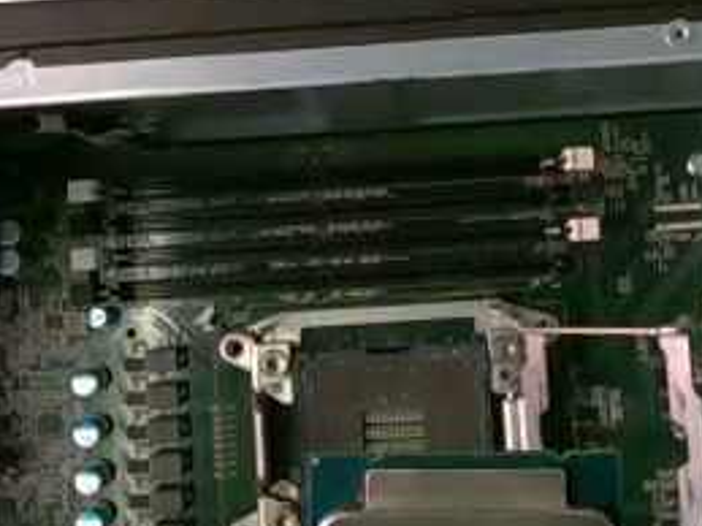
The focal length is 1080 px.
Can you tell me which is farther away, pixel column 375, row 505 or pixel column 497, row 397? Use a full sentence.
Of pixel column 375, row 505 and pixel column 497, row 397, the more distant from the viewpoint is pixel column 497, row 397.
26 inches — is pixel column 548, row 337 closer than that to the camera?
yes
For this image, is pixel column 418, row 166 less than 10 inches away from the camera?
no
How far is pixel column 96, row 50 from me, looking through this camera in inches? Tell me briefly.
The camera depth at pixel column 96, row 50 is 7.3 inches.
Quick one: depth of pixel column 23, row 497 in inches? Use a full sentence.
The z-distance from the camera to pixel column 23, row 497 is 13.4 inches.
Please estimate how far pixel column 418, row 166 lies from pixel column 543, row 334. (in inches) Use a full sentence.
The distance of pixel column 418, row 166 from pixel column 543, row 334 is about 2.5 inches.
